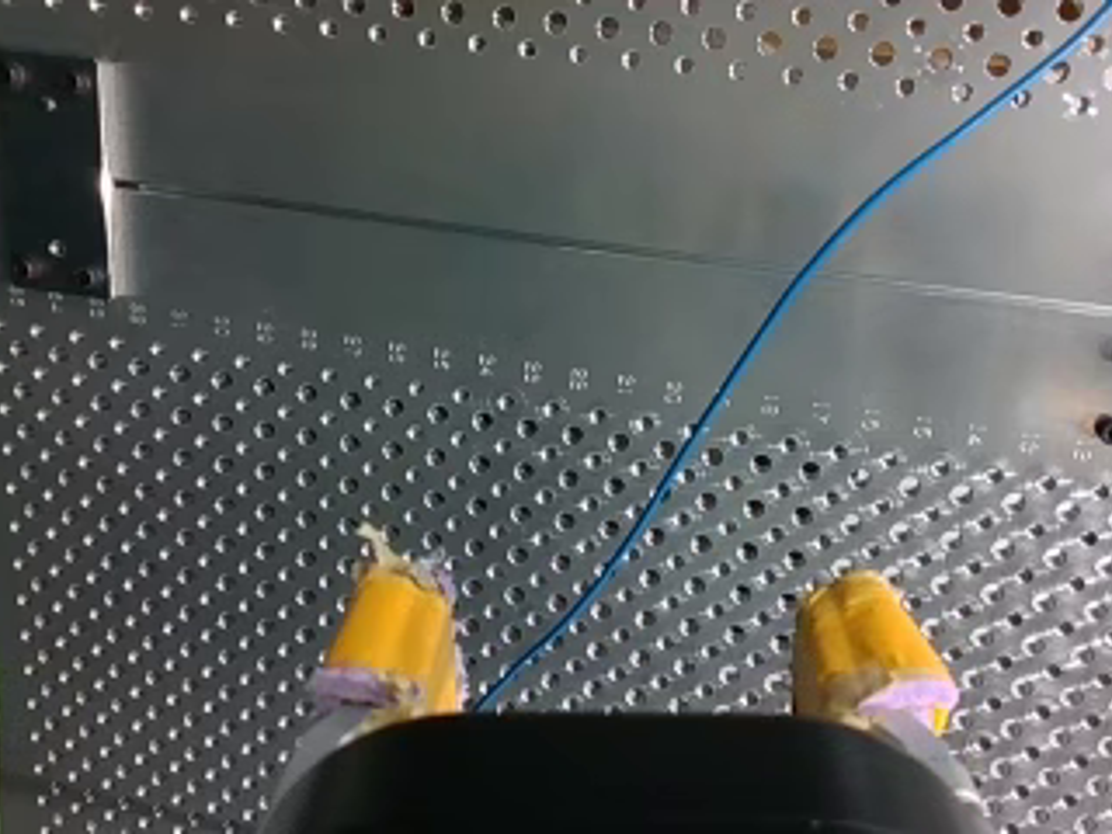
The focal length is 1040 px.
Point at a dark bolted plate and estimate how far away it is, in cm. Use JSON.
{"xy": [57, 172], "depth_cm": 44.4}
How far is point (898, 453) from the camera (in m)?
0.418
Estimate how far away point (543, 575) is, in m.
0.465
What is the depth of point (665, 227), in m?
0.407
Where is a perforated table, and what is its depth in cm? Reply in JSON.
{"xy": [304, 453], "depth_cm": 46.8}
